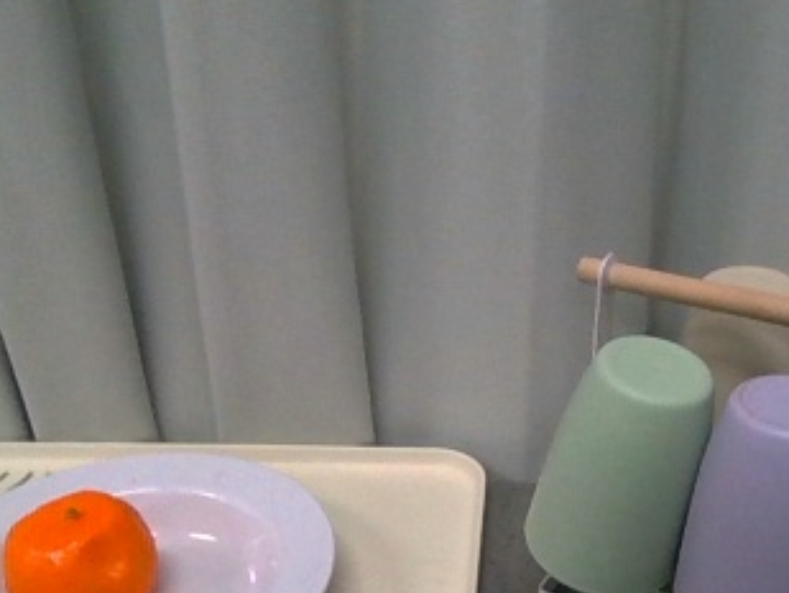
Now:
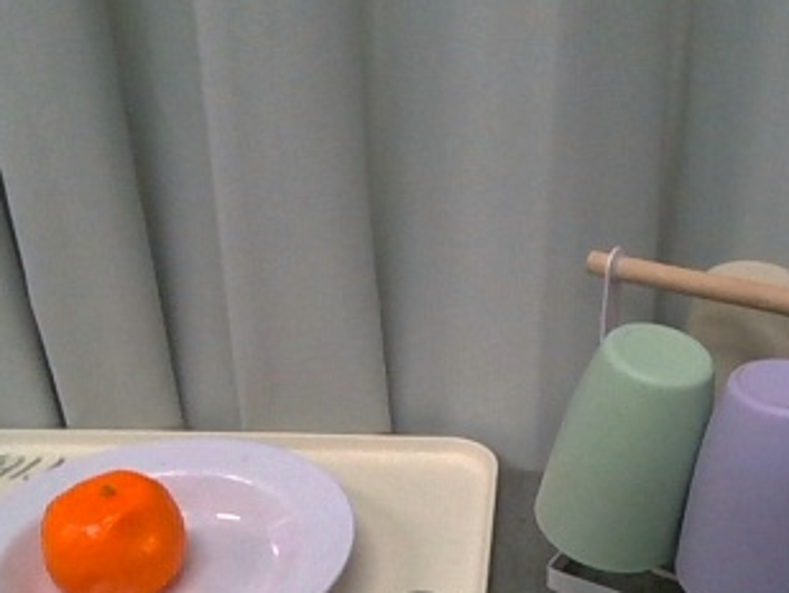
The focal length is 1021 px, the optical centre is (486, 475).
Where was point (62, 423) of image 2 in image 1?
[30, 434]
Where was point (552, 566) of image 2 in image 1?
[543, 587]
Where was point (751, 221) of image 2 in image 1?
[750, 222]
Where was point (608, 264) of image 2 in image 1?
[601, 271]
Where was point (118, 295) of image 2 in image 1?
[86, 302]
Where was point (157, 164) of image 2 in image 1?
[124, 165]
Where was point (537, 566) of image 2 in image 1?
[527, 586]
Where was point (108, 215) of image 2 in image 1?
[73, 220]
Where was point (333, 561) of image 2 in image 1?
[313, 584]
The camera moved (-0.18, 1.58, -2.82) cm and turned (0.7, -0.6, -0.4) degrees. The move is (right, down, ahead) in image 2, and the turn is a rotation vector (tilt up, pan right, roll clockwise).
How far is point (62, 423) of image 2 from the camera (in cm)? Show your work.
Same point in image 1: (30, 434)
Lens distortion: small
Corrected for the turn = (30, 434) rotated by (-0.7, 0.6, 0.4) degrees = (43, 444)
Parallax in y = 444 − 423 = 21 px
Pixels from centre = 444 − 475 = -31 px
Depth = (focal length × move down − pixels from centre × move ahead) ÷ parallax = (1021 × 1.58 − (-31) × (-2.82)) ÷ 21 = (1613.18 − 87.42) ÷ 21 = 1525.76 ÷ 21 = 72.7 cm
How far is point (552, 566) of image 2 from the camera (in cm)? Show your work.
Same point in image 1: (543, 587)
Lens distortion: small
Corrected for the turn = (543, 587) rotated by (-0.7, 0.6, 0.4) degrees = (553, 600)
Parallax in y = 600 − 566 = 34 px
Pixels from centre = 600 − 475 = 125 px
Depth = (focal length × move down − pixels from centre × move ahead) ÷ parallax = (1021 × 1.58 − 125 × (-2.82)) ÷ 34 = (1613.18 − (-352.5)) ÷ 34 = 1965.68 ÷ 34 = 57.8 cm
